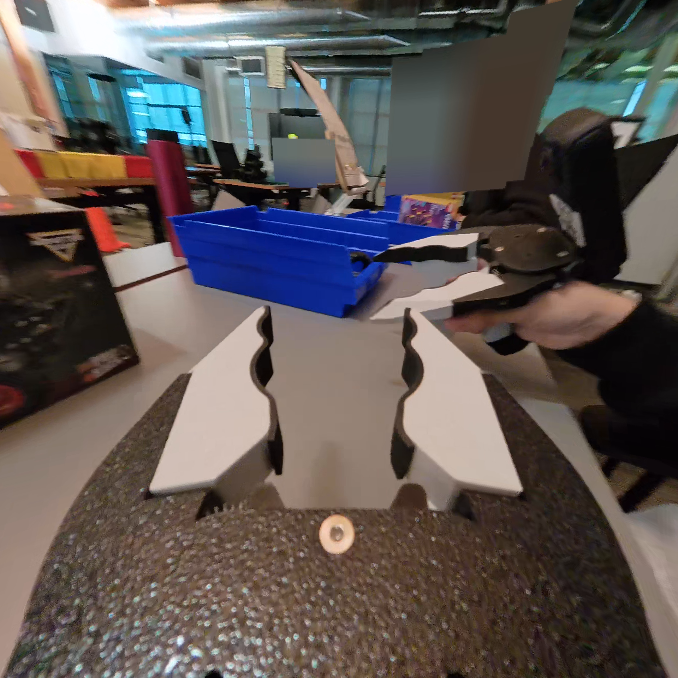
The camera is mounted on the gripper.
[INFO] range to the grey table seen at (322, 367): 29.9 cm
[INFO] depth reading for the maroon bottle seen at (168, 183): 52.5 cm
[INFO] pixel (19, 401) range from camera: 21.1 cm
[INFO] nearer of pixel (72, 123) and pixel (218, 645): pixel (218, 645)
